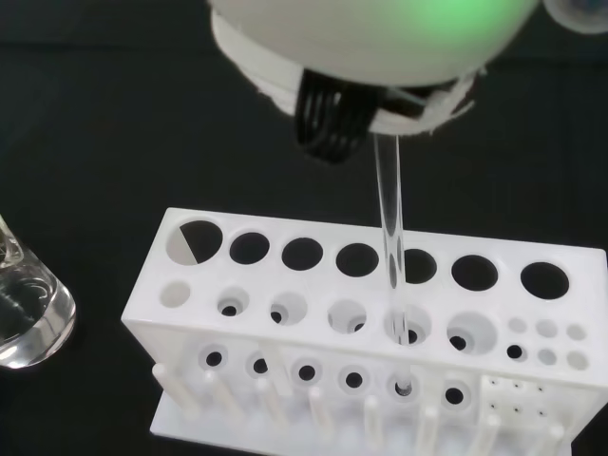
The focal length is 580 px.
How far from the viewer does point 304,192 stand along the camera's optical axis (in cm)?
43.7

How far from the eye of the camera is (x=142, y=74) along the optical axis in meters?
0.540

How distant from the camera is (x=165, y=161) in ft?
1.546

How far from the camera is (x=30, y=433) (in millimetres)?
351

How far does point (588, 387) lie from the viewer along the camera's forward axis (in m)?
0.251

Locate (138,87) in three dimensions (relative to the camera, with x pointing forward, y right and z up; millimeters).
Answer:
(529, -153, 128)

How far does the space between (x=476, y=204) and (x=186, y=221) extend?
0.209 meters

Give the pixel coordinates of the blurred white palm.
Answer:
[380,39]

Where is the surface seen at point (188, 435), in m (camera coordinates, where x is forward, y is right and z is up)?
(0.338, -0.068, -0.120)

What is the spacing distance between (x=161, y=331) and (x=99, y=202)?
185 mm

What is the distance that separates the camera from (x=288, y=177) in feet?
1.467

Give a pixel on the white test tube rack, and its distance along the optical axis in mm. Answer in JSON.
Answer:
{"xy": [370, 324], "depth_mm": 274}

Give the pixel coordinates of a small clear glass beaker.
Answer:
(24, 308)

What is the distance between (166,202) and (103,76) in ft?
0.578

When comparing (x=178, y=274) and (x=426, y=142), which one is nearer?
(x=178, y=274)

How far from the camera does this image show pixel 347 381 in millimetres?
347

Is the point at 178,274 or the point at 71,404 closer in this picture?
the point at 178,274

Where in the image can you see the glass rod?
[394, 247]

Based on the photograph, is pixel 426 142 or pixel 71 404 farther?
pixel 426 142

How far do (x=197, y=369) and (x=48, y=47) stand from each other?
39.3cm

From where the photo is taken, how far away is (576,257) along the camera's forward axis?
0.283 metres
